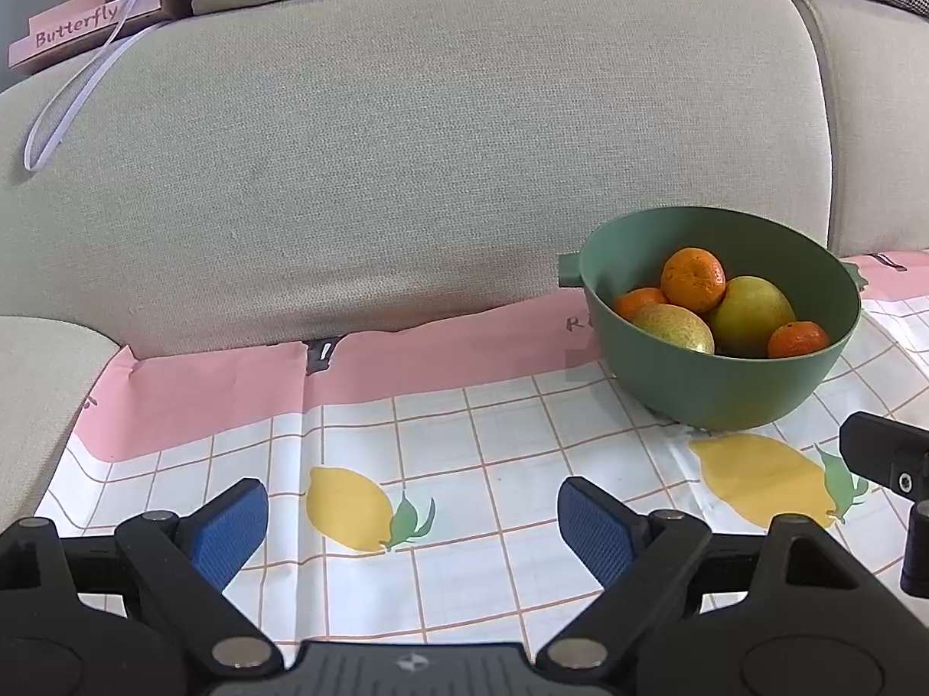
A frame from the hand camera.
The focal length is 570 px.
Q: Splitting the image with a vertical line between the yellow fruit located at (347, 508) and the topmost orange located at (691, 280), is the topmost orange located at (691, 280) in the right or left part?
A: right
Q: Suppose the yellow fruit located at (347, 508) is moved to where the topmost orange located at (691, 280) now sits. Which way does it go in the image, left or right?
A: right
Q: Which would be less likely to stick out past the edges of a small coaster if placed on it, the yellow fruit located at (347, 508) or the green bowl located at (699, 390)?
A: the yellow fruit
